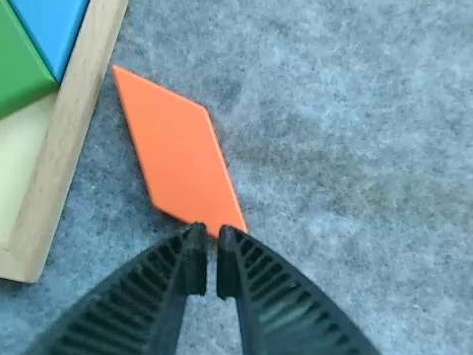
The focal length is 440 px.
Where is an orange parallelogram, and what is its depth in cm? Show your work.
Pixel: (178, 147)
Edge pixels: (139, 162), (216, 136)
Size in the image = sqrt((216 - 139)**2 + (162 - 136)**2) = 81 px
True size ~ 2.5 cm
Distance from the camera = focal length * true size / size in the image = 440 * 2.5 / 81 = 13.6 cm
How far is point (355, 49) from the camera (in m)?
0.164
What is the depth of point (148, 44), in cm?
15.6
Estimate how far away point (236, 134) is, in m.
0.151
